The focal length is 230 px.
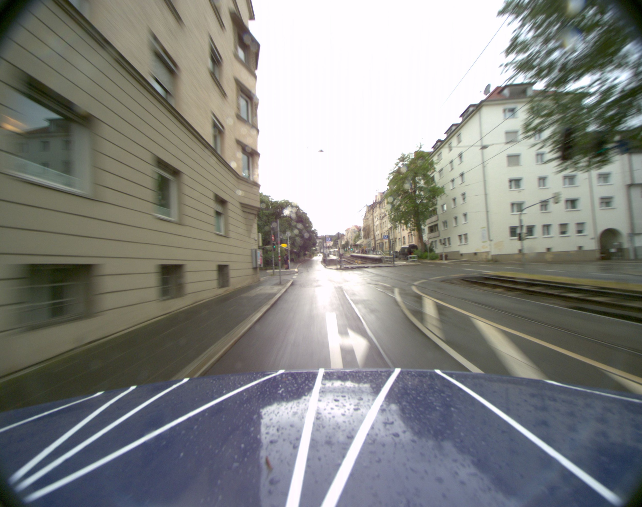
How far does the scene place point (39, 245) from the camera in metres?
3.30

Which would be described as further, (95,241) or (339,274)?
(339,274)

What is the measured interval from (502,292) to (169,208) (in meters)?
11.7

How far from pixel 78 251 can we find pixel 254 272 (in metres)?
8.88

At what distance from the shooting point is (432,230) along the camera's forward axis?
1769 inches

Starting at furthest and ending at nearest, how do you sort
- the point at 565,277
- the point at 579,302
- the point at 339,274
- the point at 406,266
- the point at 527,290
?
the point at 406,266, the point at 339,274, the point at 565,277, the point at 527,290, the point at 579,302

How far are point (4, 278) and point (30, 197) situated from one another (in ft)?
3.84

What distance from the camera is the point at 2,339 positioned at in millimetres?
2865

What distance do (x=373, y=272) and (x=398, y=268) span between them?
12.8 ft

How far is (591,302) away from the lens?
21.5 ft

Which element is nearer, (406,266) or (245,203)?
(245,203)

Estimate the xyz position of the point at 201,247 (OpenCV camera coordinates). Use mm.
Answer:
(-4027, -282, 7503)

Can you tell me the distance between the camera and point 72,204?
3.72 m

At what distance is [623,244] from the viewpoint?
25.1 metres

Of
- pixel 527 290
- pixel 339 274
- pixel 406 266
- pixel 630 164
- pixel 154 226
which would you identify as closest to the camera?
pixel 154 226

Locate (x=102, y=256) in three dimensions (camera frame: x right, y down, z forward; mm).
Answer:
(-4094, 0, 4196)

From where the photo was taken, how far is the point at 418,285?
10.1m

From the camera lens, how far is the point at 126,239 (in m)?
4.75

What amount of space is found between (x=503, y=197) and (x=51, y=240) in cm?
3355

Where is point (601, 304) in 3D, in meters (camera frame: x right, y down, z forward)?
(7.82, 1.36, 6.31)

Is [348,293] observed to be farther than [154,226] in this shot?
Yes

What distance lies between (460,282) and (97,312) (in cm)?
1248

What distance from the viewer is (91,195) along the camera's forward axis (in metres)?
4.12
